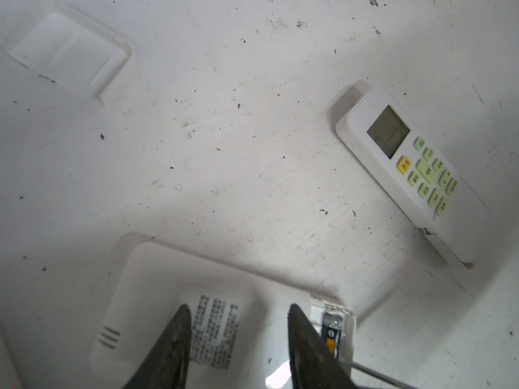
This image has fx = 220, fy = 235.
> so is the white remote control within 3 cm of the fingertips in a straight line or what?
No
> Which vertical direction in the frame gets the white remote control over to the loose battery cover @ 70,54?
up
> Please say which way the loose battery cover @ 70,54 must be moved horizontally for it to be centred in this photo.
right
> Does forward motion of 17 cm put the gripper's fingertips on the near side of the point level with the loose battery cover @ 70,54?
No
